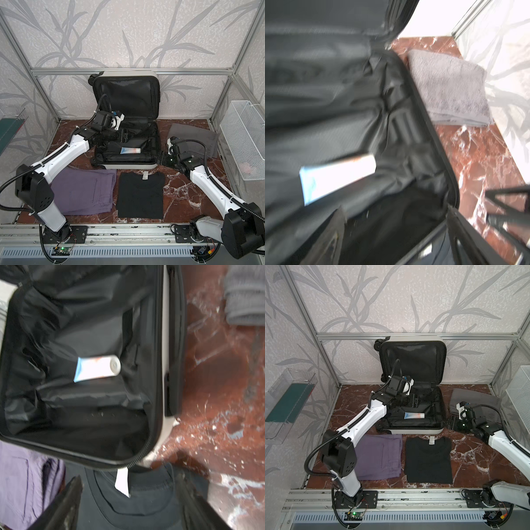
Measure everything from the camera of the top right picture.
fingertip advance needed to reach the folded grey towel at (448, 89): 40 cm.
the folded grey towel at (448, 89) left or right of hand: Right.
